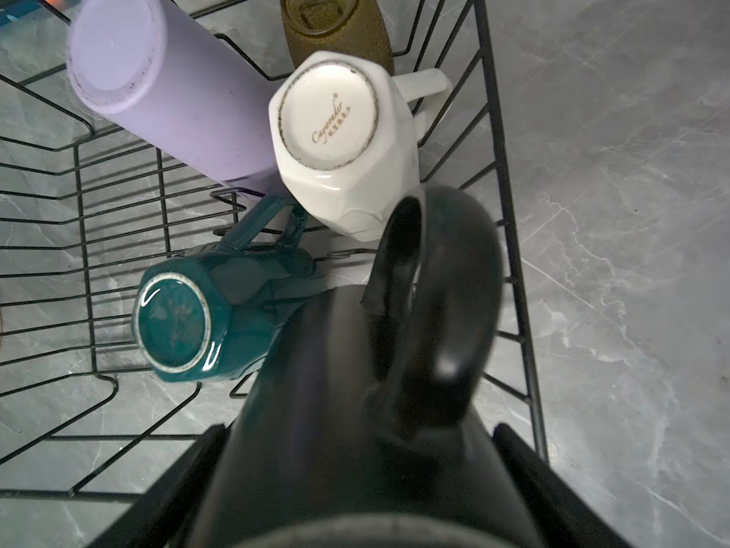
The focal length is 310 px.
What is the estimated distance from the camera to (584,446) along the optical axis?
9.45 inches

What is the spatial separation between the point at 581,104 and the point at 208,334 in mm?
295

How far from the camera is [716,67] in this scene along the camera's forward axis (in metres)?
0.217

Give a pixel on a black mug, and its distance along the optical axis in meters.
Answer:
(444, 284), 0.055 meters

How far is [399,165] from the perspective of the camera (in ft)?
0.475

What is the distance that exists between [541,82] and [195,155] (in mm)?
258

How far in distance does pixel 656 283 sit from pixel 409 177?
0.205 meters

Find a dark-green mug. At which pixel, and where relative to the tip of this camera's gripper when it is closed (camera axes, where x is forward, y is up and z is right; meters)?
(182, 327), offset (0.054, 0.023, -0.086)

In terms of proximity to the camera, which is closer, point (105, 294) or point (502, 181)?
point (502, 181)

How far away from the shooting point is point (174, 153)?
0.577 feet

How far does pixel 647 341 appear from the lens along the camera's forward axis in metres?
0.230

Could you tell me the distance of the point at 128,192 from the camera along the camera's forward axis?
0.323 m

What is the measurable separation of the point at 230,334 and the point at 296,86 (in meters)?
0.114

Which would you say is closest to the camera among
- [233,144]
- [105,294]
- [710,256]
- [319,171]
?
[319,171]

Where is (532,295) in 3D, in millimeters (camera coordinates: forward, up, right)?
(245, -15, 130)

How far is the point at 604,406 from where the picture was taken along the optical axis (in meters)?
0.236

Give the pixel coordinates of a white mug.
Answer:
(339,142)

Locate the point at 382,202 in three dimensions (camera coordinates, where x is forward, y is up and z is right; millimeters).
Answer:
(159, 35, 9)

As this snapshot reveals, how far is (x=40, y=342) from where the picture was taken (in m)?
0.357

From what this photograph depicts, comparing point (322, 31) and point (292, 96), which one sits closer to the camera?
point (292, 96)
